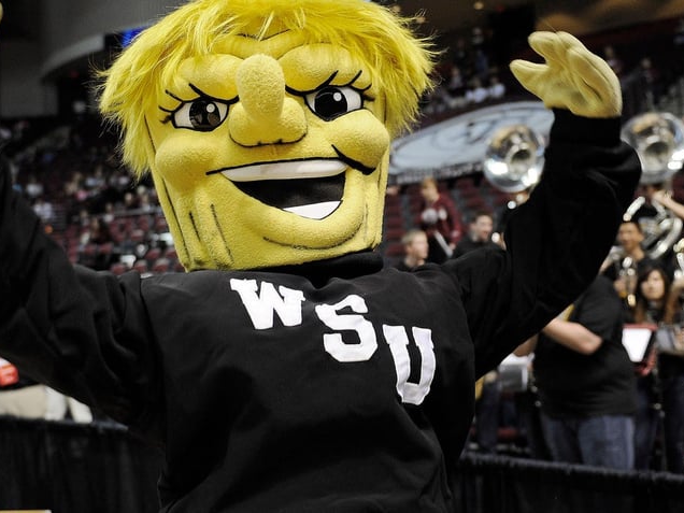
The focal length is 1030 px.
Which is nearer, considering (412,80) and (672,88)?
(412,80)

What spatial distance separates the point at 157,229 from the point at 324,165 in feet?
47.3

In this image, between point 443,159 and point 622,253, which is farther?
point 443,159

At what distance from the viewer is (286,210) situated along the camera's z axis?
1863mm

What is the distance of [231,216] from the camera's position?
1874 millimetres

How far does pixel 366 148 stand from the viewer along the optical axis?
1910 millimetres

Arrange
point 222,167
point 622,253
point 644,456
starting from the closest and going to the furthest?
point 222,167
point 644,456
point 622,253

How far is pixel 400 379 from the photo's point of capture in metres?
1.75

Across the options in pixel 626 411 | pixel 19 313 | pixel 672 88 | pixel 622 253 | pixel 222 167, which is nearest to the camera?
pixel 19 313

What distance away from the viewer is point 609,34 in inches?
693

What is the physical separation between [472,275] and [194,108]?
62cm

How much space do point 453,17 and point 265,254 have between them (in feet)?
53.1

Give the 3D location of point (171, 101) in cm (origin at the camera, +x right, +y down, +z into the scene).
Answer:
(-32, -29, 193)

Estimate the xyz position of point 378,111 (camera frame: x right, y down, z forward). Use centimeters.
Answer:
(7, -29, 205)

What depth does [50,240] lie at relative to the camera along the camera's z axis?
5.40 feet

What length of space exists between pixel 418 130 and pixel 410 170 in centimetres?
115

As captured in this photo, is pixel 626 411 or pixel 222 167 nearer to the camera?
pixel 222 167

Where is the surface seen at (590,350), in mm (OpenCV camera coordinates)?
(1090, 410, 4518)

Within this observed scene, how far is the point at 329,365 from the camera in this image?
1707 millimetres

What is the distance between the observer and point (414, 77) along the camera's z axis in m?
2.10

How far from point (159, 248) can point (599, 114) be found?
13471mm

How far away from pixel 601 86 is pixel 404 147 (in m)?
13.8

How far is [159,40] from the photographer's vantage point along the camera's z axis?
1957mm
